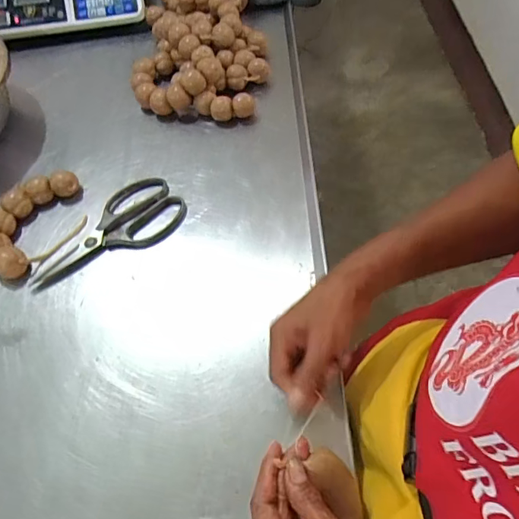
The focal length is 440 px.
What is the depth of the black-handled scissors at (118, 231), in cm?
55.8
